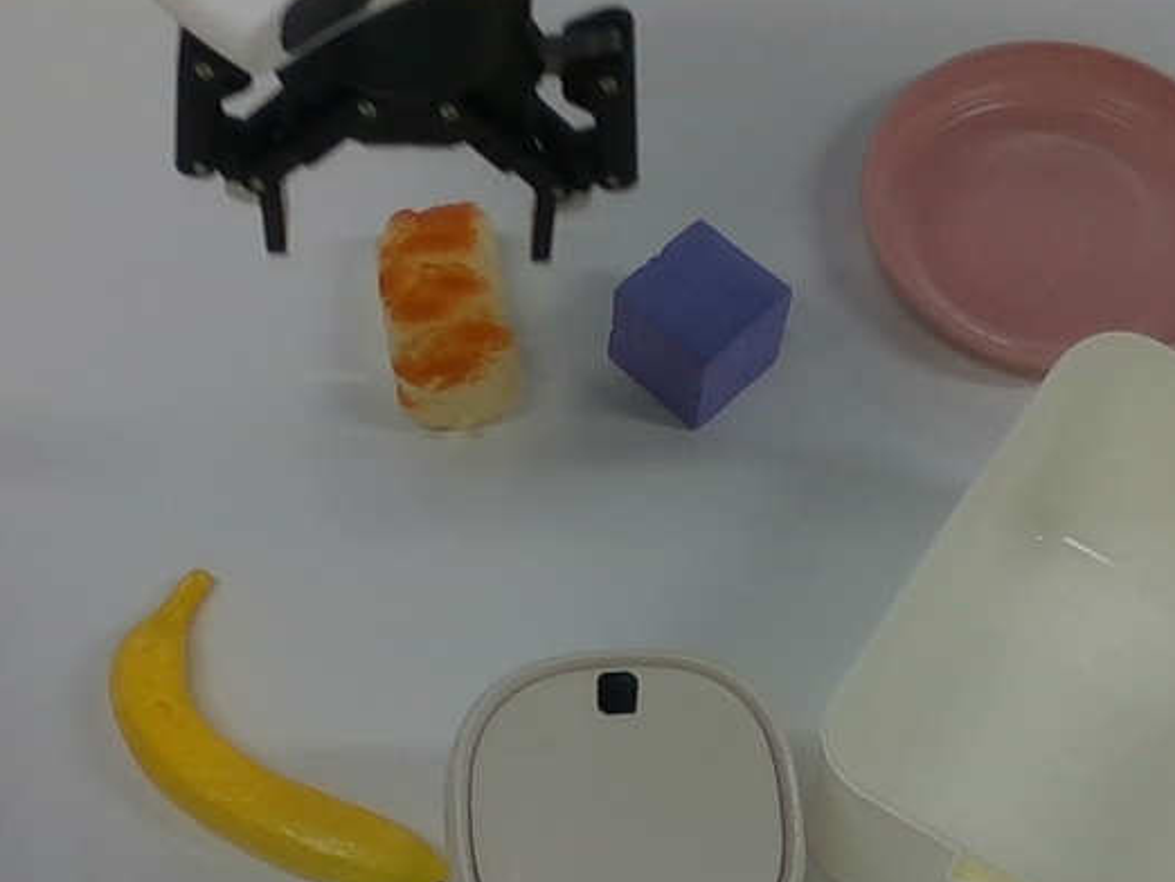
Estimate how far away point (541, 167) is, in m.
0.662
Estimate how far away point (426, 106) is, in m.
0.636
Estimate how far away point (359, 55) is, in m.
0.579
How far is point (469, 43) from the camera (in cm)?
57.9
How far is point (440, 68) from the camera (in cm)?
58.3
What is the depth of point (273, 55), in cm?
51.9
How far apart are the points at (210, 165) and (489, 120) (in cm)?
9.6
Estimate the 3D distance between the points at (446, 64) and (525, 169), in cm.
8.3
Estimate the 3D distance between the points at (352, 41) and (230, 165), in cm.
10.5
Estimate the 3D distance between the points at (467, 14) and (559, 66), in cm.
6.7
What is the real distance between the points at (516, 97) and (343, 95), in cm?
5.4
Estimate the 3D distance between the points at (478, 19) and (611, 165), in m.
0.098
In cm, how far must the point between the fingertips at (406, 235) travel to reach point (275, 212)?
5.0
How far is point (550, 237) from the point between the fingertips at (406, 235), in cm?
5.2
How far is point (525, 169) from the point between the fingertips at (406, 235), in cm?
6.8
